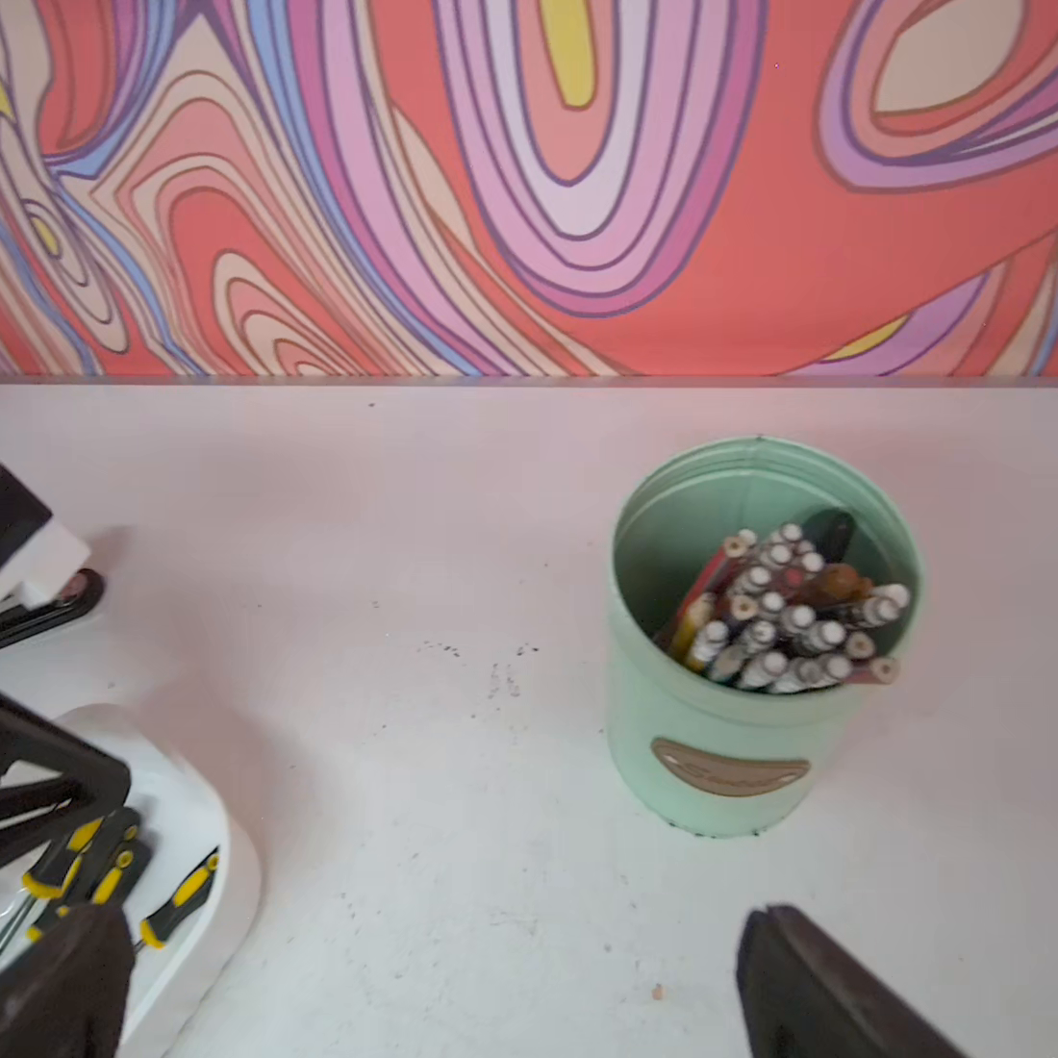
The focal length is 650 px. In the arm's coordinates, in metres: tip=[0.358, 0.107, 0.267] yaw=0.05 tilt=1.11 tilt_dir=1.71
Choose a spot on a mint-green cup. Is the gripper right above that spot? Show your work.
Mint-green cup: pixel (744, 719)
Spot straight below the gripper: (553, 1046)
Offset right in the image ≈ 0.080 m
Offset up in the image ≈ 0.079 m
Image right, in the arm's axes = (cos(yaw), sin(yaw)) = (cos(0.05), sin(0.05)) = (0.999, 0.050)
Image up, in the arm's axes = (-sin(yaw), cos(yaw)) = (-0.050, 0.999)
Move = offset right × image right + offset up × image up = 0.080 × (0.999, 0.050) + 0.079 × (-0.050, 0.999) = (0.076, 0.083) m
Goal = tip + move = (0.358, 0.107) + (0.076, 0.083) = (0.434, 0.190) m
Length of the move = √(0.076² + 0.083²) = 0.113 m
Lined up (within 0.02 m)? 0.113 ≥ 0.02, so no
